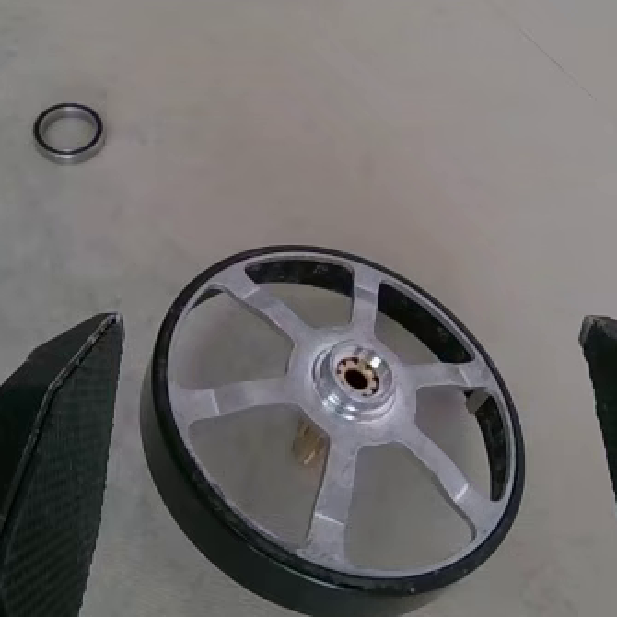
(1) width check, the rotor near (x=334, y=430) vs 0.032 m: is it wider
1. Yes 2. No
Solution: 1
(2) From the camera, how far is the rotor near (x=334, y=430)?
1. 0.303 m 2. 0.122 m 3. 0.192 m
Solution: 2
